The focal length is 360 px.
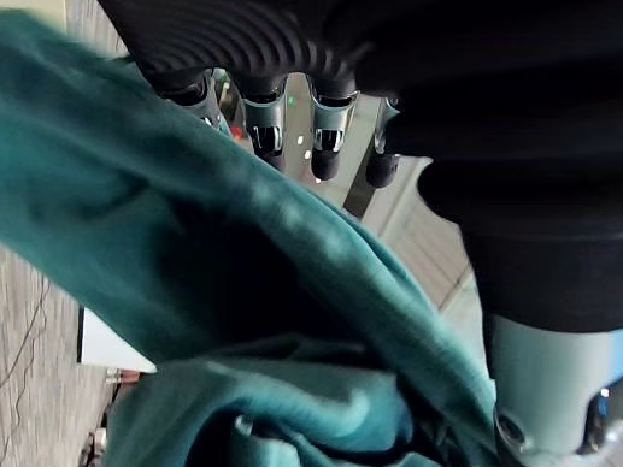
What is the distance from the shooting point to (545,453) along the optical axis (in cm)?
7.9

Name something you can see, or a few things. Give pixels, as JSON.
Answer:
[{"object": "cloth", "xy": [184, 307]}]

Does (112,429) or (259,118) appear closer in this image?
(112,429)

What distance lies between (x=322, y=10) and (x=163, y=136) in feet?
0.23

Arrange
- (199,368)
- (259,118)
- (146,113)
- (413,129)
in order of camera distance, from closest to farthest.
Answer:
(413,129), (199,368), (146,113), (259,118)

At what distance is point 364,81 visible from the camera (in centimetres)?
7.6

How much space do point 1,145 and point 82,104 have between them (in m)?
0.03

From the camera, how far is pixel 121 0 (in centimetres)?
8.6

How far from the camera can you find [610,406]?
2.89 inches

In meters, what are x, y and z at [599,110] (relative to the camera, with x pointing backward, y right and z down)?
(-0.044, 0.037, -0.016)

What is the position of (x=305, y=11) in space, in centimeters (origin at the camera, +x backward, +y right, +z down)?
(-7.3, -0.1, -4.3)

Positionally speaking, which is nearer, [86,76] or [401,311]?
[401,311]

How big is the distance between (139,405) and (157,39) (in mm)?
92

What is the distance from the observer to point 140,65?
0.11m

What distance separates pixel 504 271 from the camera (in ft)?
0.22

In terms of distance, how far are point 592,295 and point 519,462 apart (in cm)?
5.0

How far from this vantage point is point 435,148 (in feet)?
0.21

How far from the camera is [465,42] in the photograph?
0.179ft
